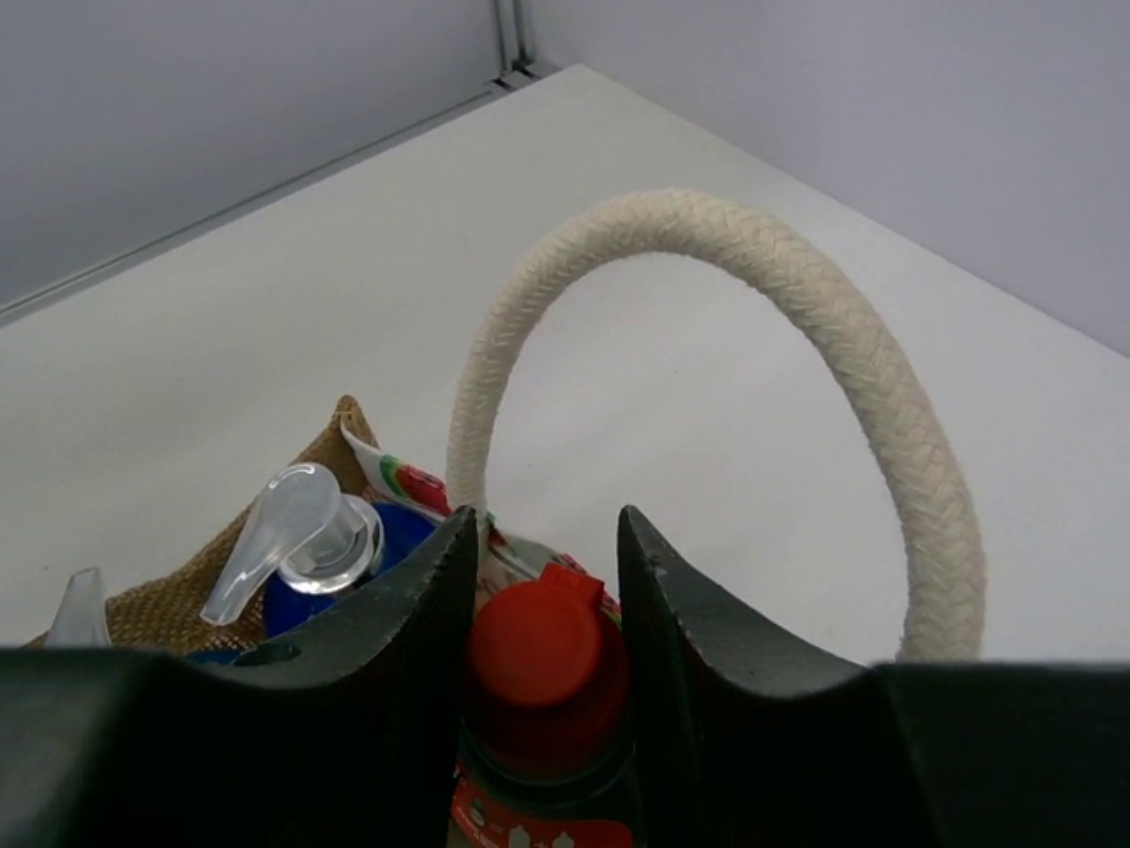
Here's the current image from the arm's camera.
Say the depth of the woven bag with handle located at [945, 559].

About 9.3 cm.

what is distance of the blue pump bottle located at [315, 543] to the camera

About 15.7 cm.

